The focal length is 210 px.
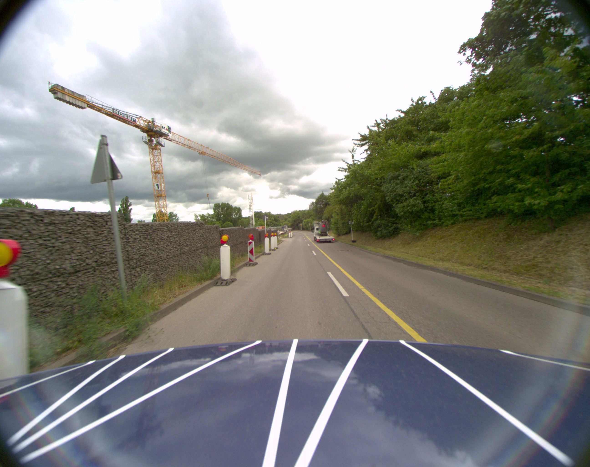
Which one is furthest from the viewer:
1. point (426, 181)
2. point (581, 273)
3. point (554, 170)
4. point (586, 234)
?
point (426, 181)

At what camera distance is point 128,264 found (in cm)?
459

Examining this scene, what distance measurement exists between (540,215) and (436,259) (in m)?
3.91

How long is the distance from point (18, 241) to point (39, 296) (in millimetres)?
832

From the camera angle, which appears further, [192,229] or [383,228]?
[383,228]

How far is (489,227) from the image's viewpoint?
8.82 meters

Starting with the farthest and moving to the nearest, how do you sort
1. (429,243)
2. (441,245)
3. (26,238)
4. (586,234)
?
(429,243), (441,245), (586,234), (26,238)

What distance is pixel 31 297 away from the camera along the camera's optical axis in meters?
2.91

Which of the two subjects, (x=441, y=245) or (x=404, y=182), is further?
(x=404, y=182)

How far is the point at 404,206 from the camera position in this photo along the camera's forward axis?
40.9 ft

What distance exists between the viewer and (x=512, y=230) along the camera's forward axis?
758 cm

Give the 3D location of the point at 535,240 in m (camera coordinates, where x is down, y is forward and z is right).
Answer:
(0.16, 6.58, 7.61)

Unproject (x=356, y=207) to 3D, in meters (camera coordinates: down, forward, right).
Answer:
(-2.36, 17.33, 5.01)

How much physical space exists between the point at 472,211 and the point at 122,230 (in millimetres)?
13110

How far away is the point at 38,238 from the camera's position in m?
3.05

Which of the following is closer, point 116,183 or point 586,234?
point 116,183

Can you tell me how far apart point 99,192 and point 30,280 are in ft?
5.00

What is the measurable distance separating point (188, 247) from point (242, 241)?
664 centimetres

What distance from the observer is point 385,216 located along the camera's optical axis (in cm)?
1657

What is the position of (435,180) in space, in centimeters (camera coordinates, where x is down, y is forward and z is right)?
(-316, 1186, 797)

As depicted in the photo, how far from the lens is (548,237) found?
6.33 m

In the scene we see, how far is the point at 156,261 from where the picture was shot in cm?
548

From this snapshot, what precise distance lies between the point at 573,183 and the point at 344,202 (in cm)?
1438
